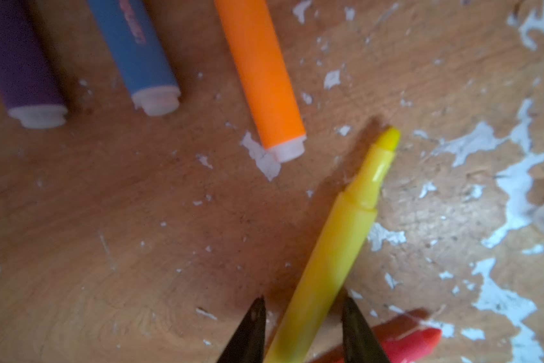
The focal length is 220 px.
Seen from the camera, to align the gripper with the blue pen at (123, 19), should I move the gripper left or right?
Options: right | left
left
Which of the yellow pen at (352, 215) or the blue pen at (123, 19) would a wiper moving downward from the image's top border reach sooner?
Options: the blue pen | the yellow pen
the blue pen
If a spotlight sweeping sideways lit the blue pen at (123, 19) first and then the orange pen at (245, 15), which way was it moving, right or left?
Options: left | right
right
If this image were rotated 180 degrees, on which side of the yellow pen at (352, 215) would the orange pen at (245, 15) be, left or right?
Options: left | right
right
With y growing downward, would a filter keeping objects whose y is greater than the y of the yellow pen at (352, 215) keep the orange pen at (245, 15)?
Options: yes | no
no
